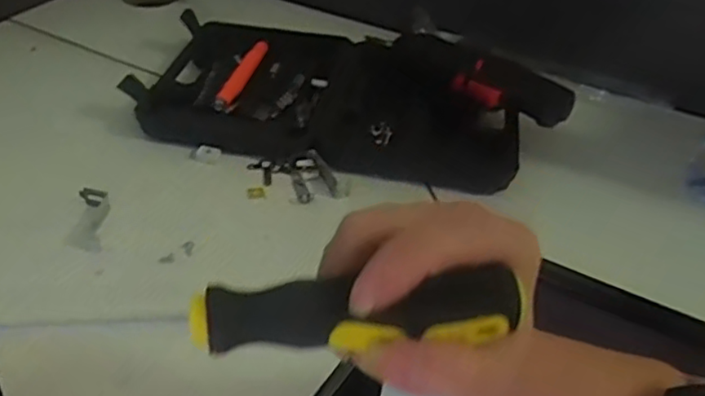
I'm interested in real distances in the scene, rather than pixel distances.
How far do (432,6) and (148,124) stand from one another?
357 millimetres

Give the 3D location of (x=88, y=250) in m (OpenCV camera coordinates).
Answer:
(-0.200, 0.039, 0.470)

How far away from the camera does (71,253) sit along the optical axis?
1.541ft

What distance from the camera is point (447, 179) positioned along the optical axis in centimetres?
57.9

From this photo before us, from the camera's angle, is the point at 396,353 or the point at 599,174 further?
the point at 599,174

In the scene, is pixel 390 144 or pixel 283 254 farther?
pixel 390 144

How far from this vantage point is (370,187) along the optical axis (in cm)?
54.7

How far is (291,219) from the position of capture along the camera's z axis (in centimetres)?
52.2

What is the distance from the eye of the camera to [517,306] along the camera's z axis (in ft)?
0.704

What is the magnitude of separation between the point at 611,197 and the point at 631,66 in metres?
0.144

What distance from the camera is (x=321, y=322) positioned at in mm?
207

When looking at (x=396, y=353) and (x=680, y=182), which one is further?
(x=680, y=182)

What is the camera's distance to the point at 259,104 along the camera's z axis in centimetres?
63.4

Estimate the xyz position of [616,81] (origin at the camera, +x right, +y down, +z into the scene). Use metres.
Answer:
(0.257, -0.112, 0.699)

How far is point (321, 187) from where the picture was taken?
1.794ft

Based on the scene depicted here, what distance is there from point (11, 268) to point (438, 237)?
0.386 metres

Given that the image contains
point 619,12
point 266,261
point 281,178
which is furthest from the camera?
point 619,12

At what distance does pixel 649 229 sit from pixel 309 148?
0.306m

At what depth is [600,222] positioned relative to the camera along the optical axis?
2.042ft

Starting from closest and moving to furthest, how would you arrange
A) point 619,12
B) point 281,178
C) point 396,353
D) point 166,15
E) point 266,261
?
point 396,353, point 266,261, point 281,178, point 619,12, point 166,15

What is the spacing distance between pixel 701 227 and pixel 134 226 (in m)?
0.472

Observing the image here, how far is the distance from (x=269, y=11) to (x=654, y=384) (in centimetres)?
63.2

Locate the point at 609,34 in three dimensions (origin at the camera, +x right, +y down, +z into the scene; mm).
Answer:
(228, -145, 643)
